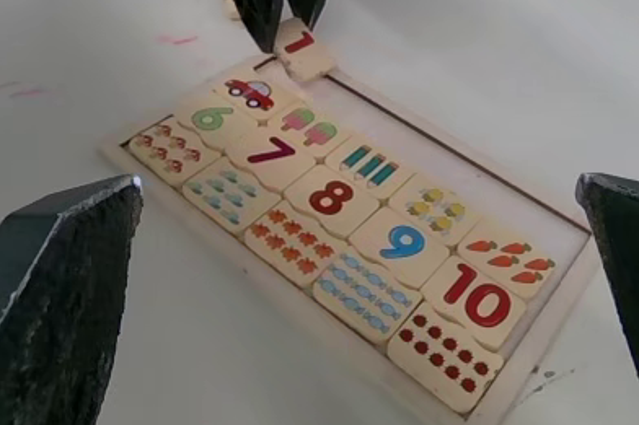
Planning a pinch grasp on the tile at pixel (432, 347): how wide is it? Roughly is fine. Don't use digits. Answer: Four centimetres
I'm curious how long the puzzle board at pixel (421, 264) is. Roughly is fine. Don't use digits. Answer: Twenty centimetres
